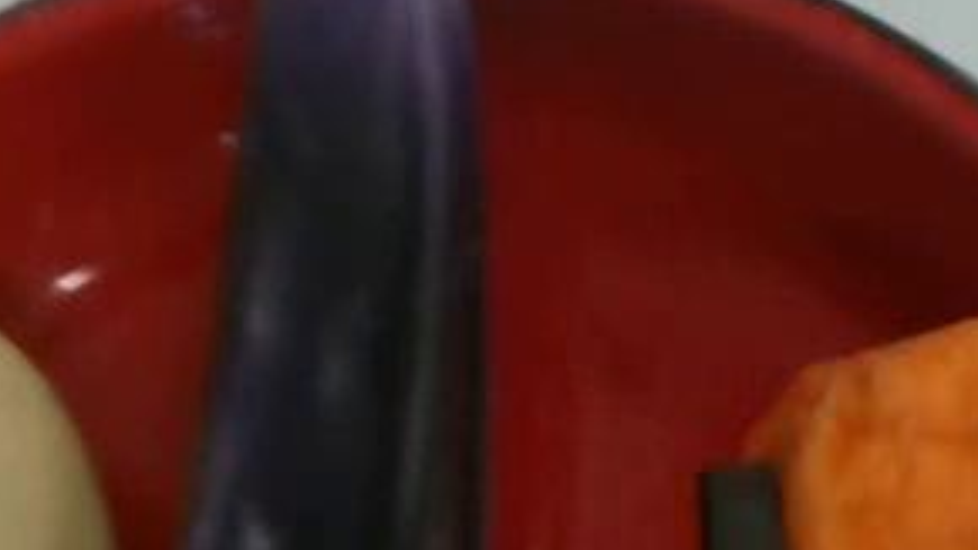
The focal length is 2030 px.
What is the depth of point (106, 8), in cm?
28.9
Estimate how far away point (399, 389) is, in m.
0.25
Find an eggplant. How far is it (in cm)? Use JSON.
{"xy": [342, 480], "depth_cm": 24.1}
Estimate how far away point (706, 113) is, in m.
0.29
